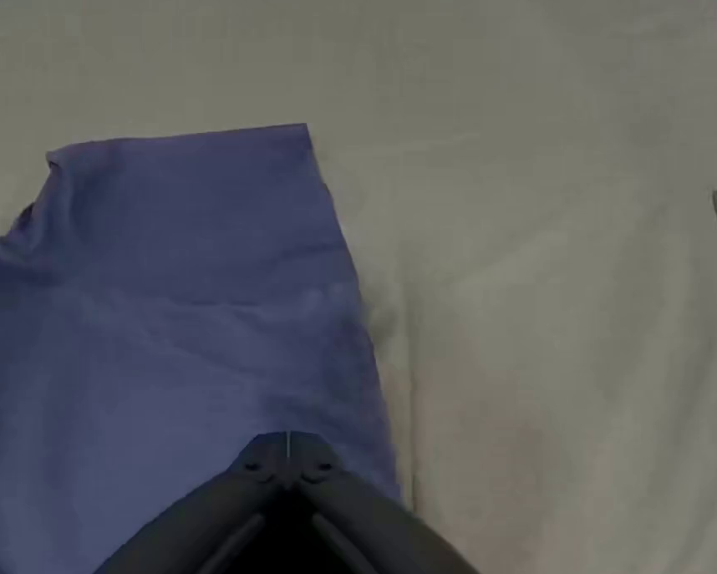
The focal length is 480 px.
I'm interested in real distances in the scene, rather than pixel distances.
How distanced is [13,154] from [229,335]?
0.859 ft

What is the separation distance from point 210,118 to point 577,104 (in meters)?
0.27

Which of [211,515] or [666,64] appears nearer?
[211,515]

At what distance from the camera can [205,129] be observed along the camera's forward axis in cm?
30.5

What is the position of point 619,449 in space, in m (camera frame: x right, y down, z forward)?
(0.118, 0.075, 0.189)

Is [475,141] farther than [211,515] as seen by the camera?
Yes

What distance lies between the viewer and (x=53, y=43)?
16.38 inches

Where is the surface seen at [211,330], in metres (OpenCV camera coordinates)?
(-0.065, 0.020, 0.207)

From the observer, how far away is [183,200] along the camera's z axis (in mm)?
245

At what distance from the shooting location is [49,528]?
0.517 ft

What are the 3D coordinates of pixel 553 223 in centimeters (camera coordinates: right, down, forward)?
(11.1, -3.3, 25.6)

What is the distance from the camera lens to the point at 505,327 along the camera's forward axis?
0.732 feet

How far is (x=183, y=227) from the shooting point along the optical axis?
0.772 ft

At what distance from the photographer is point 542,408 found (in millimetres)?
201

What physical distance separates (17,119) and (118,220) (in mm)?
215

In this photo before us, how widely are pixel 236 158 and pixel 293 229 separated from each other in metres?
0.07

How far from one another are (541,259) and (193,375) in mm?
183

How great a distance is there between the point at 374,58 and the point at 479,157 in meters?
0.14

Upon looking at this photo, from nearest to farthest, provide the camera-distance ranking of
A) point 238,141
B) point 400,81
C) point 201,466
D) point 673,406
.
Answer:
point 201,466 → point 673,406 → point 238,141 → point 400,81

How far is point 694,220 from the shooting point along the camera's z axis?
25.5 centimetres

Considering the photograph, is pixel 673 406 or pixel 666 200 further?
pixel 666 200

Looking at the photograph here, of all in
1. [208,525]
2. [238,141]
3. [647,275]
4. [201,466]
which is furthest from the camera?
[238,141]

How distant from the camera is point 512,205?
0.864 feet
